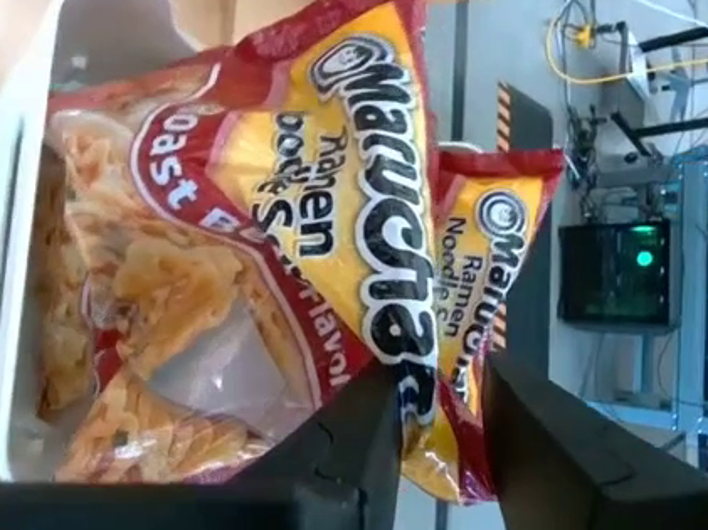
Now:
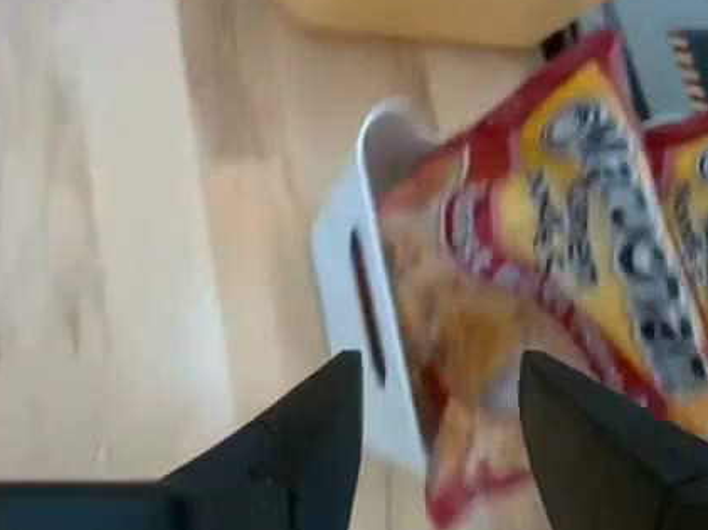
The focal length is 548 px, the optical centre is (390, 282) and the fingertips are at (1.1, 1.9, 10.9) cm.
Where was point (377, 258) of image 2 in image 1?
[33, 165]
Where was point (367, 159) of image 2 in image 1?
[67, 21]
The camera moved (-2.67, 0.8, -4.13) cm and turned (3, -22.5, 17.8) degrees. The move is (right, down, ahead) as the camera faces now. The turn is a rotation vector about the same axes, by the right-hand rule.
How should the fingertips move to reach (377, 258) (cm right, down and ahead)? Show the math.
Same point in image 1: (33, 165)
Lens distortion: small
With the camera's turn undone = (33, 165) rotated by (-3, 22.5, -17.8) degrees = (275, 276)
Disparity in x = 275 - 377 = -102 px
Pixels from centre = 275 - 390 = -115 px
Depth = (focal length · move right - pixels from centre · move ahead) / disparity = (548 · (-2.67) - (-115) · (-4.13)) / (-102) = (-1463.16 - 474.95) / (-102) = -1938.11 / (-102) = 19.0 cm
Right of the camera = (x - centre x) · depth / focal length = (377 - 390) · 19.0 / 548 = -0.5 cm
Down from the camera = (y - centre y) · depth / focal length = (258 - 282) · 19.0 / 548 = -0.8 cm
Offset = (right, down, depth) - fingertips = (-0.5, -0.8, 19.0) - (1.1, 1.9, 10.9) = (-1.6, -2.7, 8.1) cm
If I closed now, would that point be between the fingertips? no
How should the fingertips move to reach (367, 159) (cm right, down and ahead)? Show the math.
Same point in image 1: (67, 21)
Lens distortion: small
With the camera's turn undone = (67, 21) rotated by (-3, 22.5, -17.8) degrees = (266, 153)
Disparity in x = 266 - 367 = -101 px
Pixels from centre = 266 - 390 = -124 px
Depth = (focal length · move right - pixels from centre · move ahead) / disparity = (548 · (-2.67) - (-124) · (-4.13)) / (-101) = (-1463.16 - 512.12) / (-101) = -1975.28 / (-101) = 19.6 cm
Right of the camera = (x - centre x) · depth / focal length = (367 - 390) · 19.6 / 548 = -0.8 cm
Down from the camera = (y - centre y) · depth / focal length = (159 - 282) · 19.6 / 548 = -4.4 cm
Offset = (right, down, depth) - fingertips = (-0.8, -4.4, 19.6) - (1.1, 1.9, 10.9) = (-1.9, -6.3, 8.7) cm
If I closed now, would that point be between the fingertips? no
